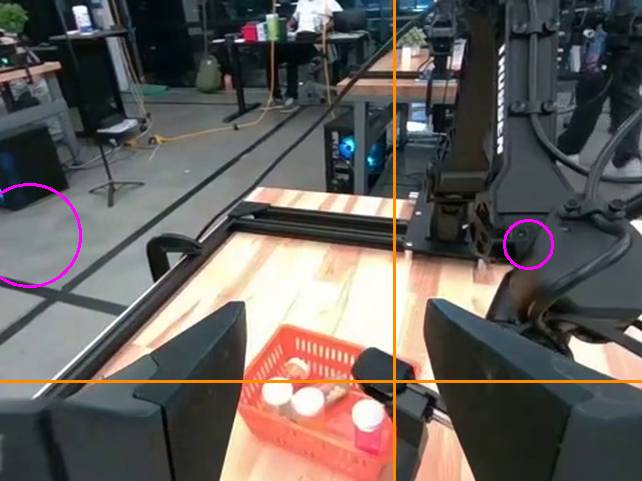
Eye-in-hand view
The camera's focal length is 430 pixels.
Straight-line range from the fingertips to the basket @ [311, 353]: 36 centimeters.
